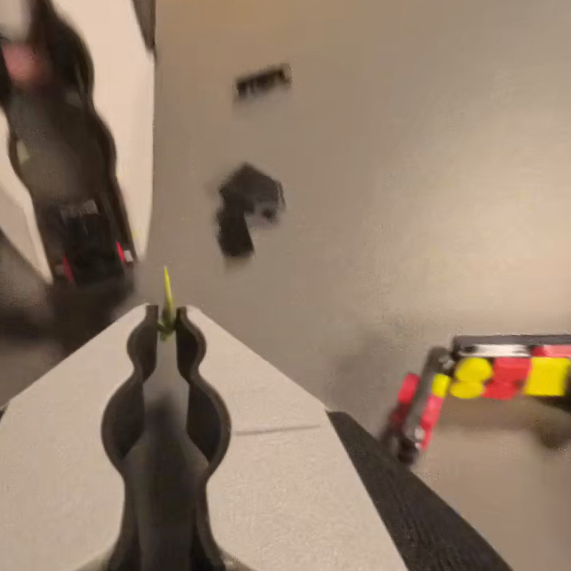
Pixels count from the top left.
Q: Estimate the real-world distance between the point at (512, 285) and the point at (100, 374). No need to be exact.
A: About 13 centimetres
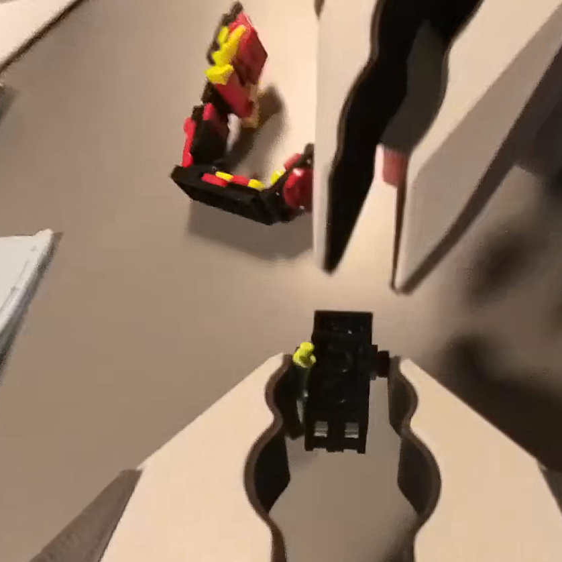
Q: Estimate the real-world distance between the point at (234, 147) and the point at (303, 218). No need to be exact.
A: About 6 centimetres
